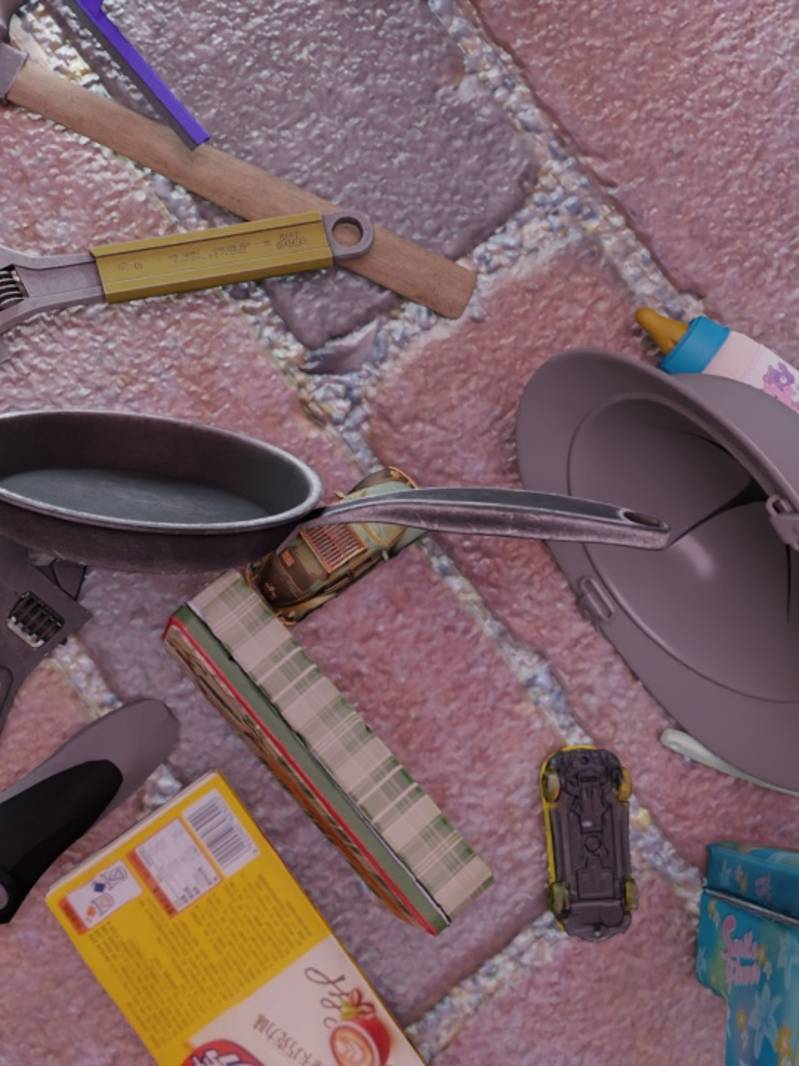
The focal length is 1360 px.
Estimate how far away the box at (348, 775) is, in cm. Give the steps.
Opposite edges: (193, 596), (457, 914)
Real size ≈ 21.3 cm
Size in the image = sqrt((457 - 193)^2 + (914 - 596)^2) = 413 px
Distance = focal length * real size / size in the image = 1360 * 21.3 / 413 = 70.1 cm
